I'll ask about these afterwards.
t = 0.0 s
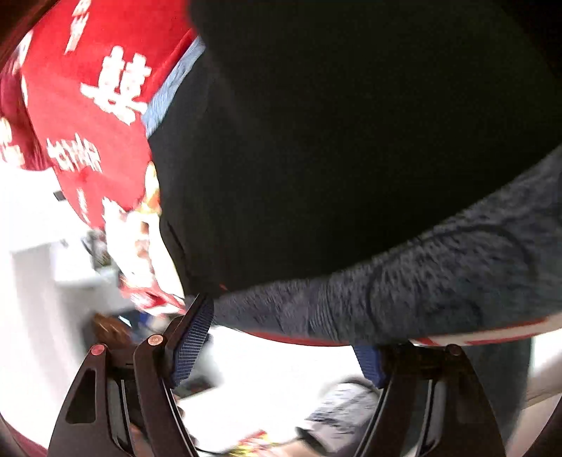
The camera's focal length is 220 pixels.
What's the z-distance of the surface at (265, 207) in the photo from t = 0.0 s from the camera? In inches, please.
Roughly 5.5 inches.
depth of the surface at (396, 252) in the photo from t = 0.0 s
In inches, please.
Roughly 3.3 inches.
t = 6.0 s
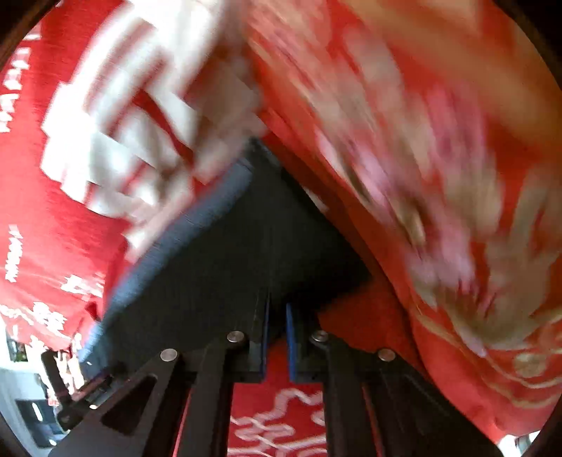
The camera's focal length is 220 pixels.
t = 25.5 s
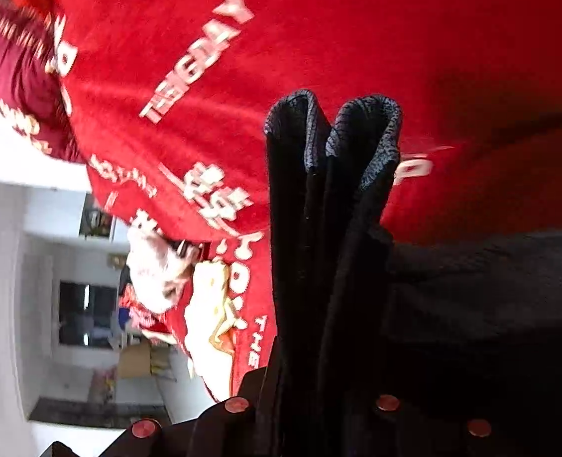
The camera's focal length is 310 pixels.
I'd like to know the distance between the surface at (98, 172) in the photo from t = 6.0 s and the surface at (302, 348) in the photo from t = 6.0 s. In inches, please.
Roughly 10.5 inches.
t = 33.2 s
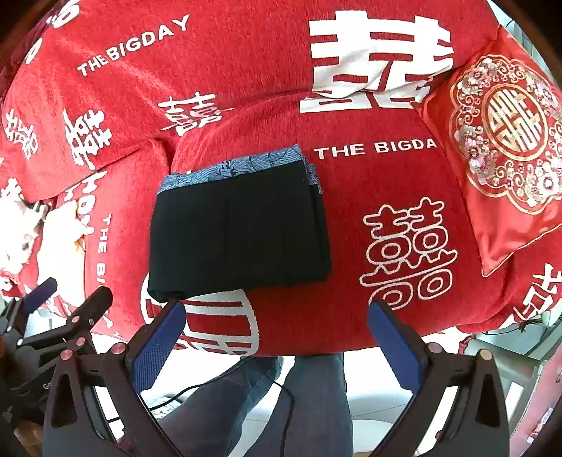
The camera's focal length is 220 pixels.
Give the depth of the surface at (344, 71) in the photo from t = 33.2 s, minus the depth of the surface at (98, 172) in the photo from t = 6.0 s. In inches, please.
6.0 inches.
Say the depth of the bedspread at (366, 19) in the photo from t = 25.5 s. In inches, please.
Roughly 7.0 inches.
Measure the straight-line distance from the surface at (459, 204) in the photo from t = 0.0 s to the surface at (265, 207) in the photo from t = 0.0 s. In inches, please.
Roughly 4.3 inches.
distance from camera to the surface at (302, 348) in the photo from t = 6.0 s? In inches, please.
Roughly 3.0 inches.
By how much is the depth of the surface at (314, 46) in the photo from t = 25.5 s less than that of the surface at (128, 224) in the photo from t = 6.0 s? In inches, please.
1.6 inches.
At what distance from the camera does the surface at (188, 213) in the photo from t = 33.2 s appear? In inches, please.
Roughly 12.2 inches.
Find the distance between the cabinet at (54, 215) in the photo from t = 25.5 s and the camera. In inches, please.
Roughly 132.1 inches.
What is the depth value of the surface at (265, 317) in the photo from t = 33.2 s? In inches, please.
Roughly 13.1 inches.
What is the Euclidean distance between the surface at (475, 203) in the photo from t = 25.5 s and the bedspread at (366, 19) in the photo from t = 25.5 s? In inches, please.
Roughly 6.7 inches.
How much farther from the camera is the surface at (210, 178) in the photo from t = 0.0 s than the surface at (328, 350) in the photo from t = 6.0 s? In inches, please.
4.5 inches.
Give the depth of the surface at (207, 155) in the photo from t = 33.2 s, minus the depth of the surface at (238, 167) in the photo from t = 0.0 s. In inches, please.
10.3 inches.
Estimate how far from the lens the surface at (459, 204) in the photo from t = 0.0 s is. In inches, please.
Roughly 2.5 inches.
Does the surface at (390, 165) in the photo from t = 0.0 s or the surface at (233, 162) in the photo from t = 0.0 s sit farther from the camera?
The surface at (233, 162) in the photo from t = 0.0 s.
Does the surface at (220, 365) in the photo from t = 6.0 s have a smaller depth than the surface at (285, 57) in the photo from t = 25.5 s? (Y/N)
Y.
